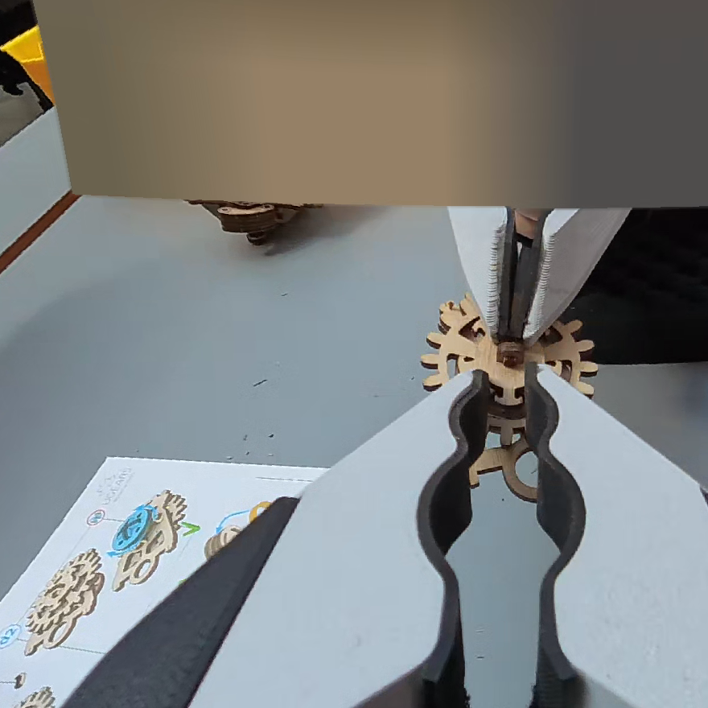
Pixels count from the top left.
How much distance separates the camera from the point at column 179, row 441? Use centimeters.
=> About 32.9 cm from the camera.
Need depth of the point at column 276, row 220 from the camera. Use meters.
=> 0.430 m or so.
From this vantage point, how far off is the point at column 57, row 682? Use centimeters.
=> 24.6 cm, roughly.
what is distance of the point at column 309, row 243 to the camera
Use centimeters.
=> About 43.0 cm.
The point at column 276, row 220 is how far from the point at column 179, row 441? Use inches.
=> The distance is about 6.4 in.
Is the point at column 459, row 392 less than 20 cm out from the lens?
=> yes
